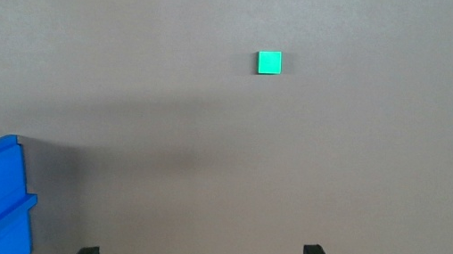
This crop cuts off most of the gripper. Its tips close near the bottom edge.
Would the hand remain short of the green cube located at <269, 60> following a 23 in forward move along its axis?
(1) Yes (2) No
(2)
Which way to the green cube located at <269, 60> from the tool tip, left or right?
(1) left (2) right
(2)
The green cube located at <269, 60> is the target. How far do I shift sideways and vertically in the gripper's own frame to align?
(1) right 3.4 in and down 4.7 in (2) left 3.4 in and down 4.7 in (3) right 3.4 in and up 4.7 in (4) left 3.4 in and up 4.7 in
(3)
